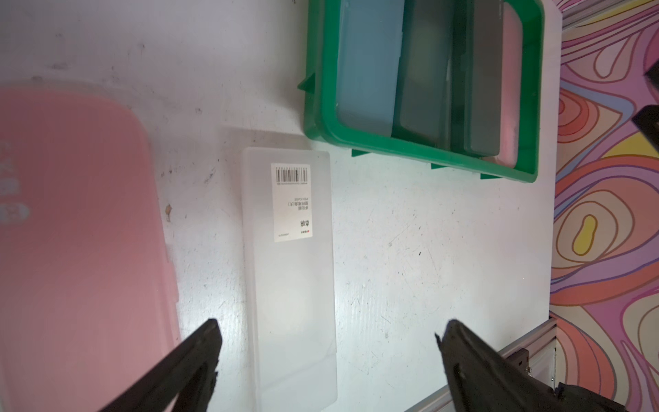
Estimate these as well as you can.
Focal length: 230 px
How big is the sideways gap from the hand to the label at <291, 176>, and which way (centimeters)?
About 2.9 cm left.

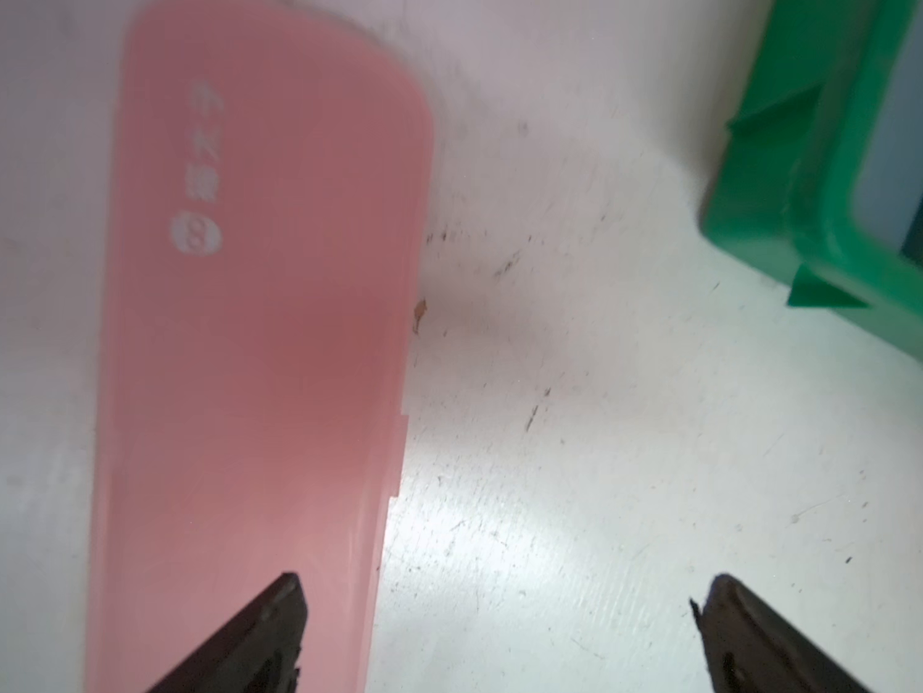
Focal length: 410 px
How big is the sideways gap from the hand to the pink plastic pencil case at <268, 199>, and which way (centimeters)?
About 6.5 cm left.

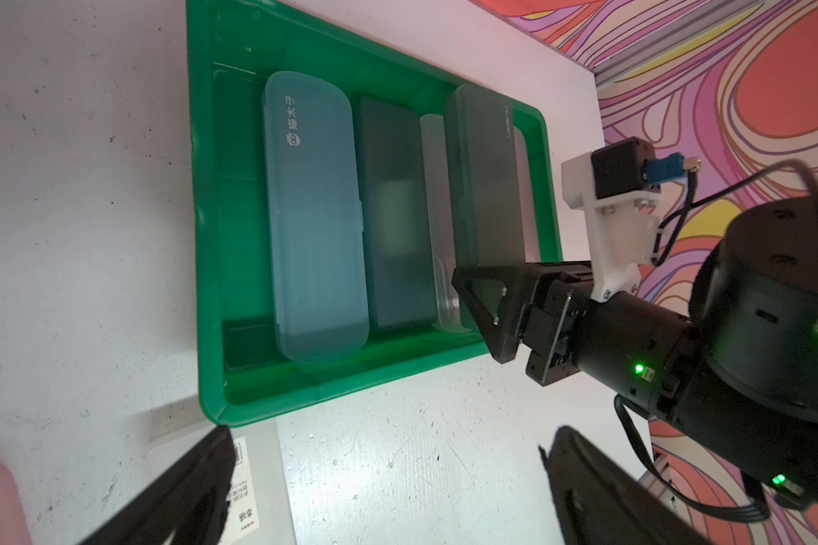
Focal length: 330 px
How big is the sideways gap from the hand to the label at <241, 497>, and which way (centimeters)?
About 9.3 cm left.

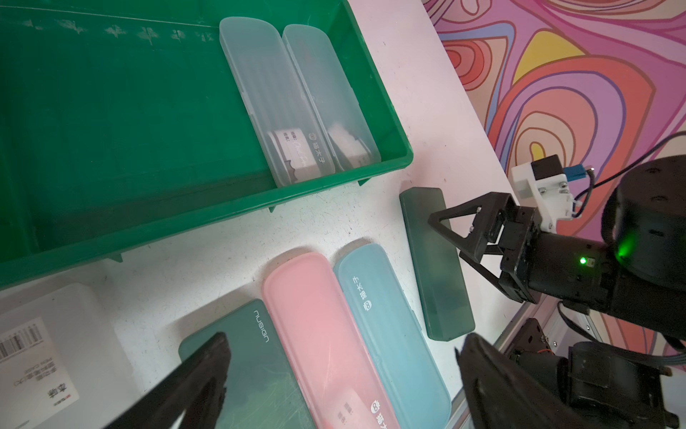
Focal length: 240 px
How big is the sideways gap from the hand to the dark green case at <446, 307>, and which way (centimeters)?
About 14.0 cm right.

